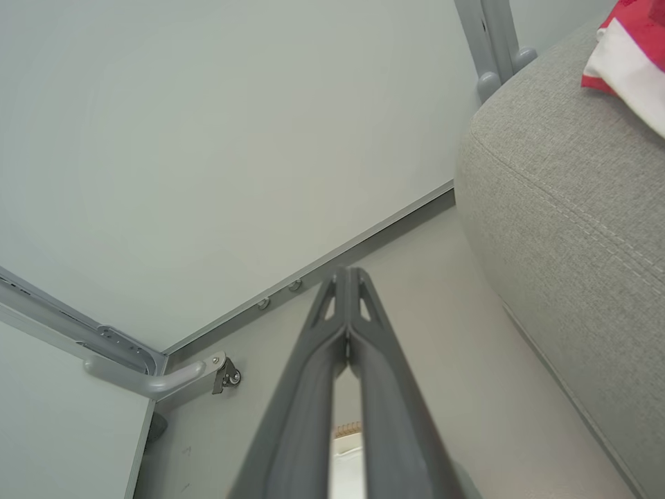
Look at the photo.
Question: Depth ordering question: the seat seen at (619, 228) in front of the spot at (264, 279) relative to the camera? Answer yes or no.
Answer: Yes.

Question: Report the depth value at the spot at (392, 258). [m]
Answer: 0.741 m.

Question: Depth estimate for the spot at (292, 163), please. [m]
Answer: 0.611 m.

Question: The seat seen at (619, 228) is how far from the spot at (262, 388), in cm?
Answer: 67.9 cm.

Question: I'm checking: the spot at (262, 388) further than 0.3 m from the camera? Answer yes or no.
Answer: Yes.

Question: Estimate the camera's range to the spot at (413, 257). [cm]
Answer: 70.8 cm.

